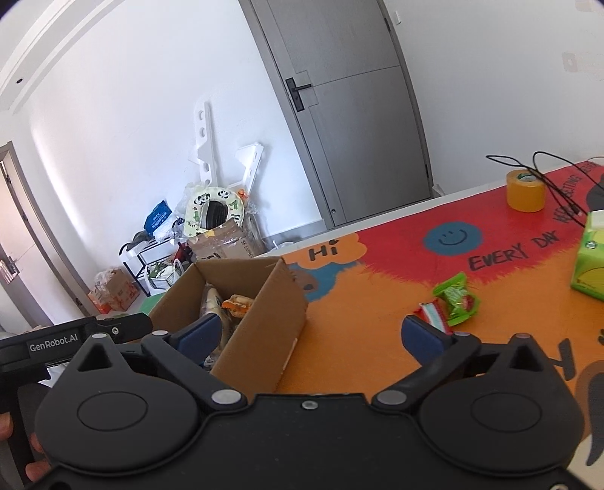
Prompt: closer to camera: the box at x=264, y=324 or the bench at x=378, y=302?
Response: Closer: the box

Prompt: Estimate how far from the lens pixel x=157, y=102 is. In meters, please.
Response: Approximately 1.564 m.

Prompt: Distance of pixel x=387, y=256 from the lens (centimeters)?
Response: 42.5 cm from the camera.

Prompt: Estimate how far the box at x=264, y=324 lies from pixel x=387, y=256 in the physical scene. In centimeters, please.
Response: 23.4 cm or so.

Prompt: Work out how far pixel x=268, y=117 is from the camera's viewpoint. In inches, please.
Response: 66.5 in, roughly.

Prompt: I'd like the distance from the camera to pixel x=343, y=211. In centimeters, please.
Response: It's roughly 205.5 cm from the lens.

